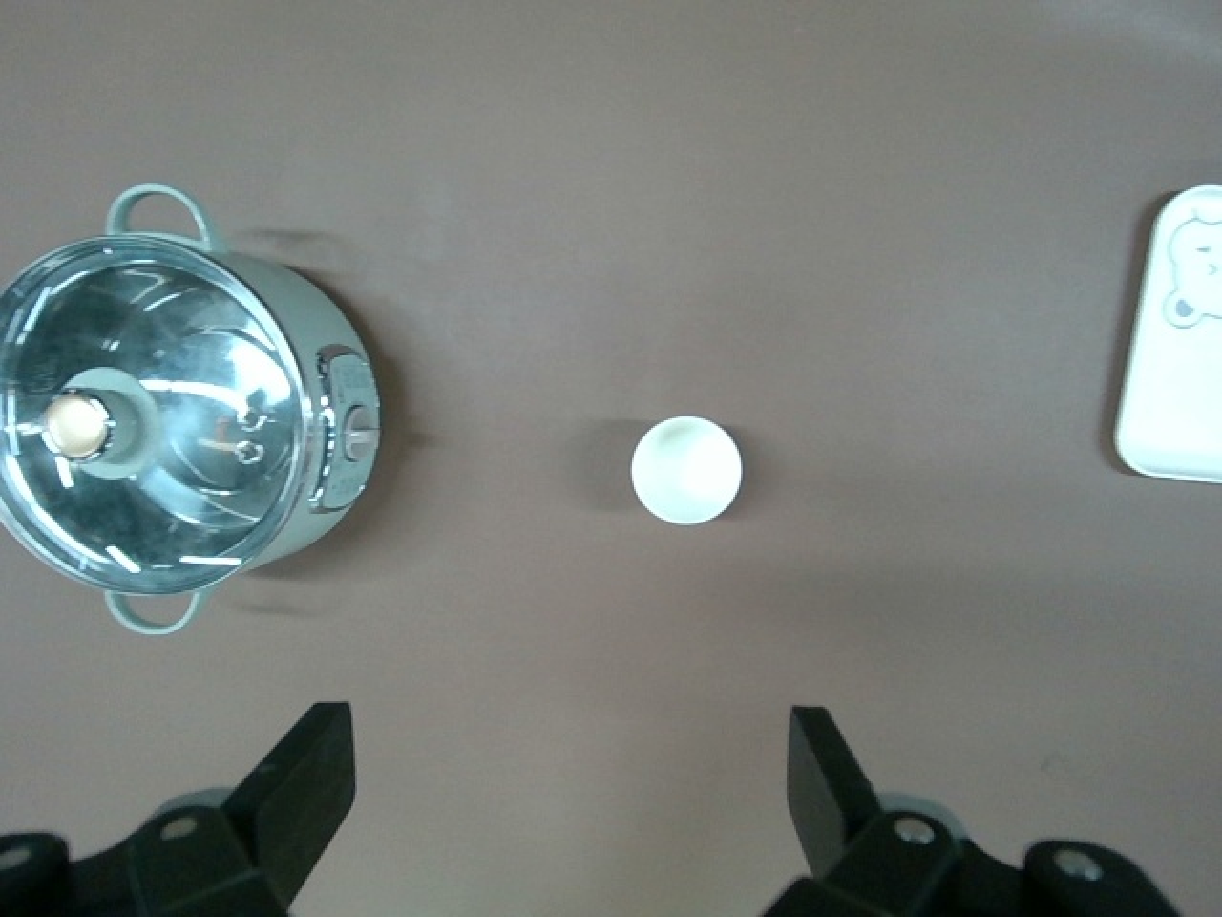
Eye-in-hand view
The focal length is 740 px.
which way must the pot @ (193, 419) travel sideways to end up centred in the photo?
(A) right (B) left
A
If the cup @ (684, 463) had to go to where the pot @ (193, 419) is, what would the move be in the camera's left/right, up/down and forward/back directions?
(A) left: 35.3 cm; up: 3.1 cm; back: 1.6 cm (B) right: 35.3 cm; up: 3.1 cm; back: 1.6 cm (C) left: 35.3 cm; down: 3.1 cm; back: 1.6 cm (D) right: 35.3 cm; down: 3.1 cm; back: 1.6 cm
A
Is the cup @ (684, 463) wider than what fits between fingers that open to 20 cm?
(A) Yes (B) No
B
